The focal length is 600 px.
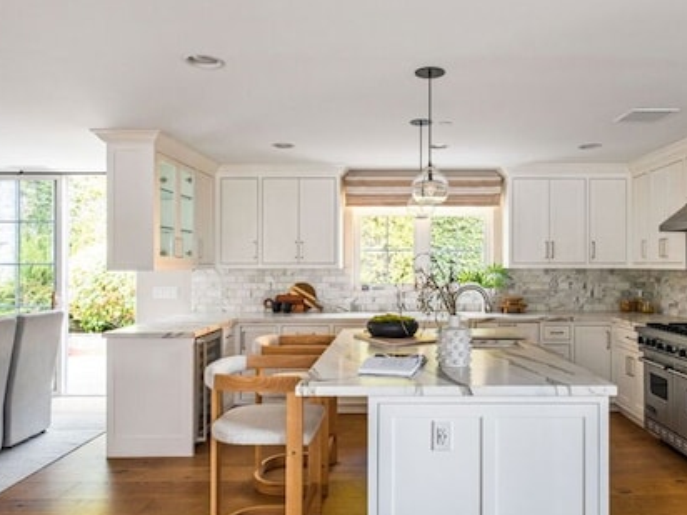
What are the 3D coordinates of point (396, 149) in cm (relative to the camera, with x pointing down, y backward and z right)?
(-89, -490, 44)

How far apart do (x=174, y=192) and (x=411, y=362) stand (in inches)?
116

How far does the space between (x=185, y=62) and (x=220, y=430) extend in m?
1.76

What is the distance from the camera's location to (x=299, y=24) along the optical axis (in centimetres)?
248

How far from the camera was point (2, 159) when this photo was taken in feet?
19.1

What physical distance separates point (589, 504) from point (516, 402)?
0.50 meters

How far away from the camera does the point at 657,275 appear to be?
5507 millimetres

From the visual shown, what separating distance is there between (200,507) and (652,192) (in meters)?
4.27

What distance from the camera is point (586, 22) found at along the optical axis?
2357 mm

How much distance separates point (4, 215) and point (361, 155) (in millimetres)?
3946

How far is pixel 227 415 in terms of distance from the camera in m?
2.93

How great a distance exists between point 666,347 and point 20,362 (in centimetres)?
469

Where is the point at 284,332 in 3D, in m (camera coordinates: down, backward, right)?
(0.67, -5.37, -0.51)

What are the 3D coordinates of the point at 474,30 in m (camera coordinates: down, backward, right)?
(-0.95, -2.47, 0.55)

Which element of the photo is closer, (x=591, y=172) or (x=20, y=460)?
(x=20, y=460)

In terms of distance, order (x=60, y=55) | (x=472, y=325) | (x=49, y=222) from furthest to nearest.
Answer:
(x=49, y=222) > (x=472, y=325) > (x=60, y=55)

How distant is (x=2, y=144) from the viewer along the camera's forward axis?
202 inches

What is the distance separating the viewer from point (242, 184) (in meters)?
5.80

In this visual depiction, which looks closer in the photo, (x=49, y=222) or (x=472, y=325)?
(x=472, y=325)

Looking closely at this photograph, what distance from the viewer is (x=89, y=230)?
8.85 meters

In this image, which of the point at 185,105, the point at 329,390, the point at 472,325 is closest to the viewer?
the point at 329,390

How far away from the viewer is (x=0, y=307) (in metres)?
6.61

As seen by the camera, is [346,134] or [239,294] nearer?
[346,134]
